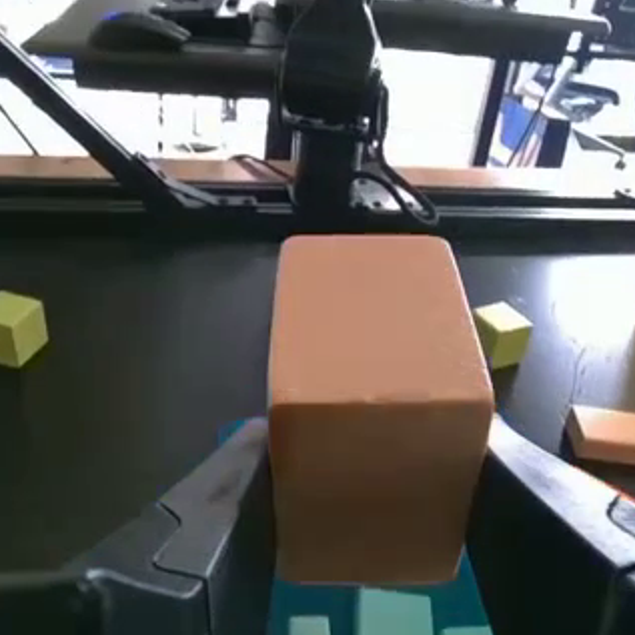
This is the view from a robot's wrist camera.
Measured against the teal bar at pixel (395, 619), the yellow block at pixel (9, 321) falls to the left in the image.
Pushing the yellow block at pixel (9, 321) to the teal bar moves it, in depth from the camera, closer
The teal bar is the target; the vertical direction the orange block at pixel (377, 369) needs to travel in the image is down.
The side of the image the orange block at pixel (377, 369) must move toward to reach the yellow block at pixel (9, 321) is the left.
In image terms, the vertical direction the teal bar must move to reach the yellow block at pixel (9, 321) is up.
